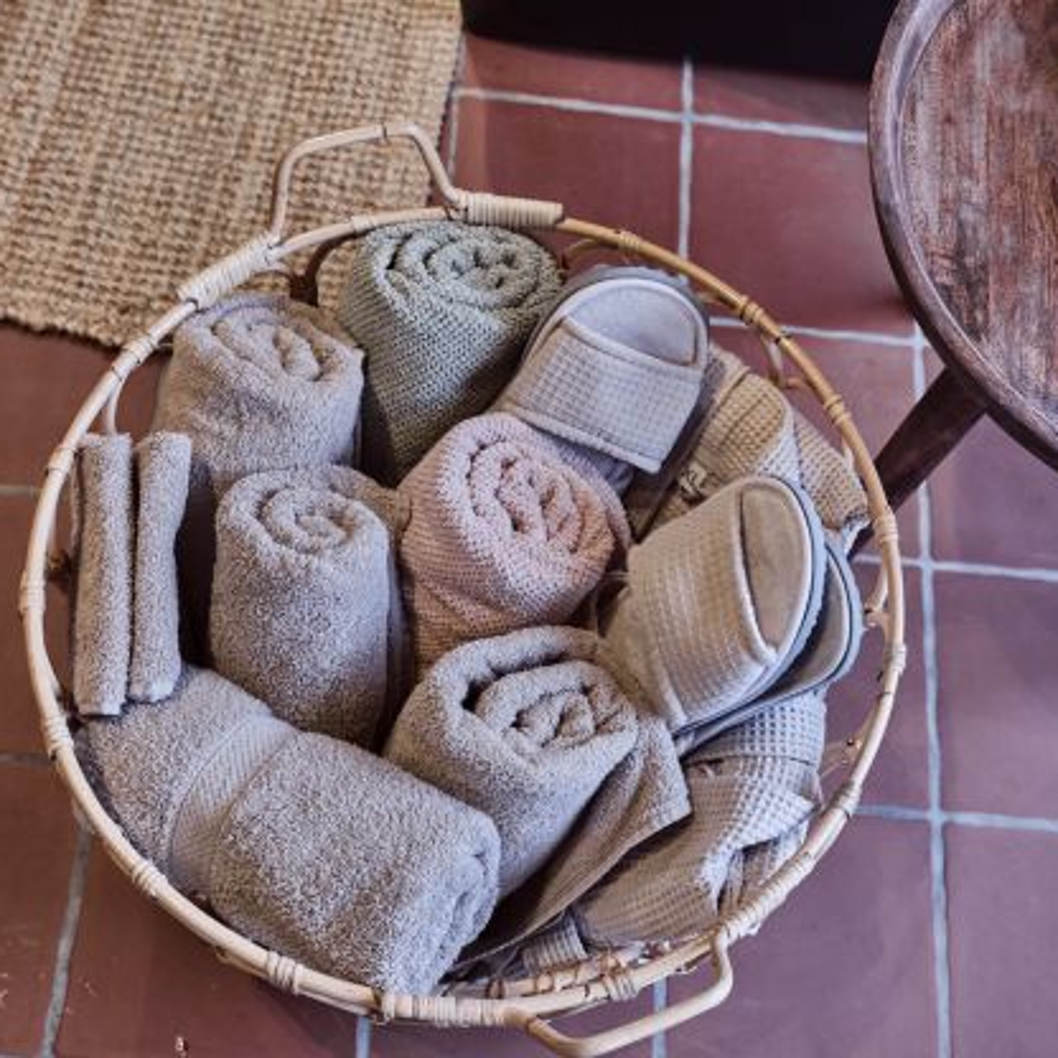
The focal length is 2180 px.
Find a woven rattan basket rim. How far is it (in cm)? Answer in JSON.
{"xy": [545, 988], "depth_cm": 126.1}
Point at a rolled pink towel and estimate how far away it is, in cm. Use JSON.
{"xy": [499, 535], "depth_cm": 131.4}
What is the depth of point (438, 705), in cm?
125.6
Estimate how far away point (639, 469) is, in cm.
141.8
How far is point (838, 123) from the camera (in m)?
1.850
